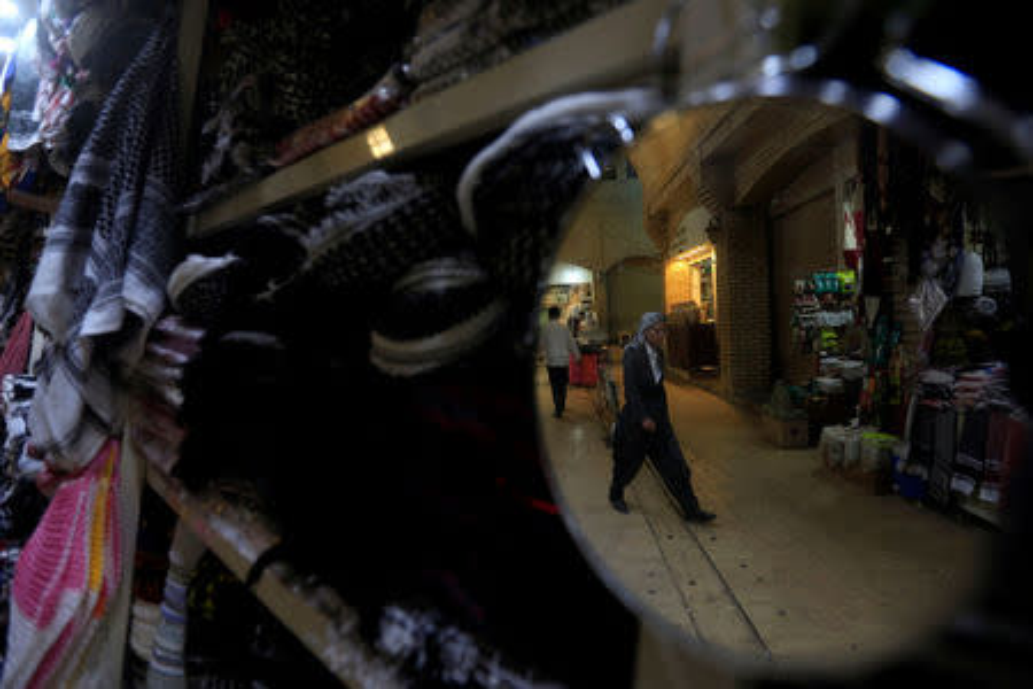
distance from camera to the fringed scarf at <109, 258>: 690 millimeters
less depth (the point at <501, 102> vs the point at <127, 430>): The point at <501, 102>
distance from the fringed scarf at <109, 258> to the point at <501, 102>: 622 millimeters
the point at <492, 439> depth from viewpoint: 389 millimeters
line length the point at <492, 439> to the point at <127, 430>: 679 millimeters
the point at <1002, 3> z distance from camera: 269 millimeters
